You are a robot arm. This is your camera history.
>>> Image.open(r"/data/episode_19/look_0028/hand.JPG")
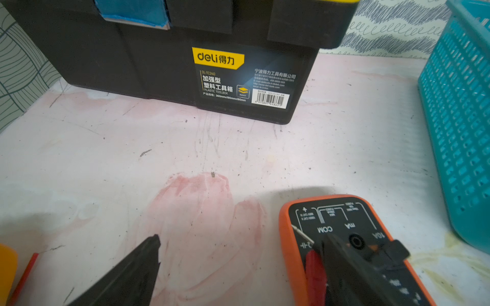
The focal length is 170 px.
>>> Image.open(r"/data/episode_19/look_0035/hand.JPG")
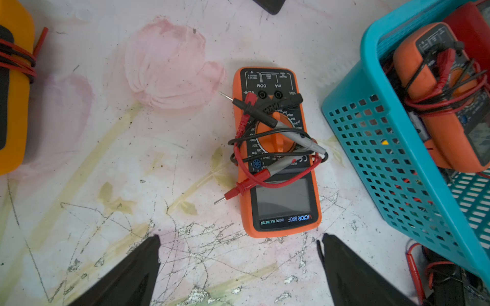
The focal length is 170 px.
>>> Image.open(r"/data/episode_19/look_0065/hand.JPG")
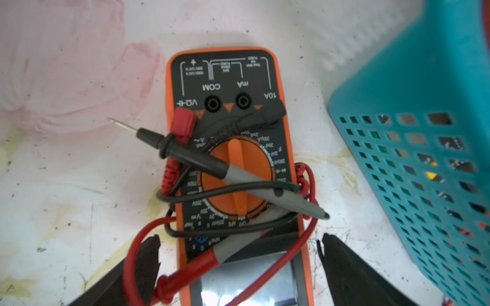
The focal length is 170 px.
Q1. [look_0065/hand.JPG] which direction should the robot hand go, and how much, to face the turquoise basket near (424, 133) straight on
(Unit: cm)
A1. You'd go 8.1 cm to the right and 5.9 cm up.

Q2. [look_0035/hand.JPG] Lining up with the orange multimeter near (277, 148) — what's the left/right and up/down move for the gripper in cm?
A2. 3.6 cm to the right and 1.0 cm up to line up with the orange multimeter near (277, 148).

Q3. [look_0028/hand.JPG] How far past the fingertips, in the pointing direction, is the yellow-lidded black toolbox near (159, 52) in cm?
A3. That'd be 14.5 cm.

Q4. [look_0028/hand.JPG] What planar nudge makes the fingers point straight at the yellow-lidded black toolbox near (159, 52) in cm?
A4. I'd say 8.8 cm to the left and 9.1 cm up.

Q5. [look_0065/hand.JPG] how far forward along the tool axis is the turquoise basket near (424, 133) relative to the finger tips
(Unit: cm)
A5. I'd say 0.9 cm.

